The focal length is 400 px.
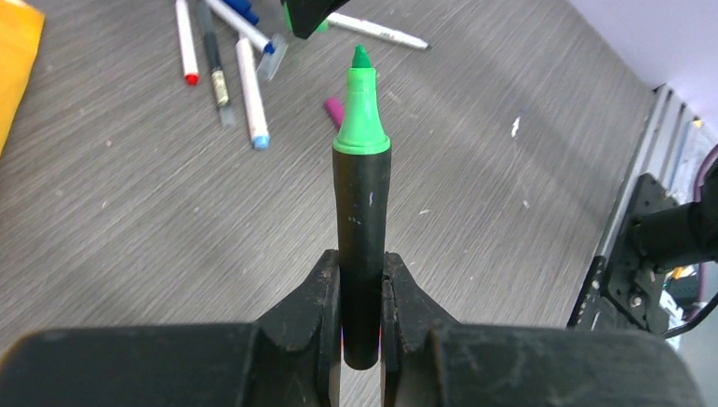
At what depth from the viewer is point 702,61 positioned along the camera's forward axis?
565 mm

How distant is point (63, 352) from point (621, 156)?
0.594m

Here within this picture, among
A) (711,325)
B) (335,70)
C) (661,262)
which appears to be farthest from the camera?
(711,325)

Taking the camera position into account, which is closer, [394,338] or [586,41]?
[394,338]

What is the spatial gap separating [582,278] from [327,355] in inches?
15.62

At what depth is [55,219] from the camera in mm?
241

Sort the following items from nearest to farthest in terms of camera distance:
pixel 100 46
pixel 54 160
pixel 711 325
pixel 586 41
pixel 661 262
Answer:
pixel 54 160 → pixel 100 46 → pixel 661 262 → pixel 711 325 → pixel 586 41

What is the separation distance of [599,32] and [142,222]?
65.1 centimetres

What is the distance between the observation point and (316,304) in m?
0.093

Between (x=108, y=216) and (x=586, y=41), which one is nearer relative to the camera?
(x=108, y=216)

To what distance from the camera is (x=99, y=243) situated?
246mm

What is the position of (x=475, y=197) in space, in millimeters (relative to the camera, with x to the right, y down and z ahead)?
(110, -5, 380)

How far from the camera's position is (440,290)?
33.0 centimetres

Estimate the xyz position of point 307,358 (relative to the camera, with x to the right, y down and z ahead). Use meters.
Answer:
(-0.008, 0.023, 0.060)

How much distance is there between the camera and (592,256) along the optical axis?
41.8 centimetres

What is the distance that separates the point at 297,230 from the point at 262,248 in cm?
2.9

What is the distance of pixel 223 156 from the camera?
0.296 meters

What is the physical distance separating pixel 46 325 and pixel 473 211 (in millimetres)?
323

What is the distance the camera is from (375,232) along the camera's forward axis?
4.52 inches

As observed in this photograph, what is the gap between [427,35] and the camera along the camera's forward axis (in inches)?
16.90

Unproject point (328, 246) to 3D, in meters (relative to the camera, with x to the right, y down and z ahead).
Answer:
(-0.023, 0.032, 0.304)

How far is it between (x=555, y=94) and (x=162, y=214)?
0.454 meters

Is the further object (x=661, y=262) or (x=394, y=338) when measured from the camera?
(x=661, y=262)
